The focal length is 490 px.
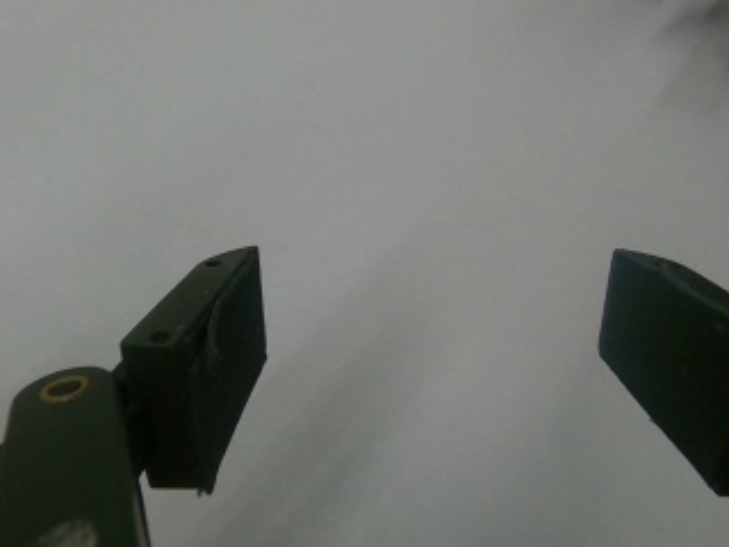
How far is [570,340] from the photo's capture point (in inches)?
6.80

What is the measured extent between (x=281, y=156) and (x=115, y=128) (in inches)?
2.56

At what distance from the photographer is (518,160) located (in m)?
0.209

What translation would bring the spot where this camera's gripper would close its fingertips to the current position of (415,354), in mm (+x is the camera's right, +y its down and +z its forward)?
(3, 21, 53)

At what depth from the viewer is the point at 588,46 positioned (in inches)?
9.91

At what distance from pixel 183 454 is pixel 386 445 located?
8.9 cm

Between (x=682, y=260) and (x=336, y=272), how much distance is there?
140 millimetres

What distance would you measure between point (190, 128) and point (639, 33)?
0.788ft

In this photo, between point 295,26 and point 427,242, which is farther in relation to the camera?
point 295,26

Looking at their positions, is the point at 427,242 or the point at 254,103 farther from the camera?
the point at 254,103

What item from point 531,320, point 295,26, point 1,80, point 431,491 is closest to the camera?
point 431,491

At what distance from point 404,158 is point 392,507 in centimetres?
13.0

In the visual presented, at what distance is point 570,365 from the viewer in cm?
16.8

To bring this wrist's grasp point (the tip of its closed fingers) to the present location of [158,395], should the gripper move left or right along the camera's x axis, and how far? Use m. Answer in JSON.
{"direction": "left", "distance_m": 0.043}

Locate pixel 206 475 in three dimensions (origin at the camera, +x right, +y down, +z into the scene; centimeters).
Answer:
(-2.3, 3.0, 7.4)

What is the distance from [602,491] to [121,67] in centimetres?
24.1

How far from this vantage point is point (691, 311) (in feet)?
0.253

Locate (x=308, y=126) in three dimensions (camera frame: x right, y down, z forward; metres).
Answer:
(-0.023, -0.061, 0.205)

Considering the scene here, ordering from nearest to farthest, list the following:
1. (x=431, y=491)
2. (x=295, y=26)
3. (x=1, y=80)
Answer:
(x=431, y=491)
(x=1, y=80)
(x=295, y=26)

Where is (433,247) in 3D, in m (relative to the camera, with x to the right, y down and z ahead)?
(0.026, -0.010, 0.184)

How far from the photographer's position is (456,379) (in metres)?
0.162

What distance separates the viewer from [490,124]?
21.7 cm

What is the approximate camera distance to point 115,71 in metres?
0.208

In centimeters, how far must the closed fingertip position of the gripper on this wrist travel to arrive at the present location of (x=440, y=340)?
5.9

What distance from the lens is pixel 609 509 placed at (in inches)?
5.83

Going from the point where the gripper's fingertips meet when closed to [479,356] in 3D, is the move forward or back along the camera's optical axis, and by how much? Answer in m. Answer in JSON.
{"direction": "forward", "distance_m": 0.054}

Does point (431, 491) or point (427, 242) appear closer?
point (431, 491)
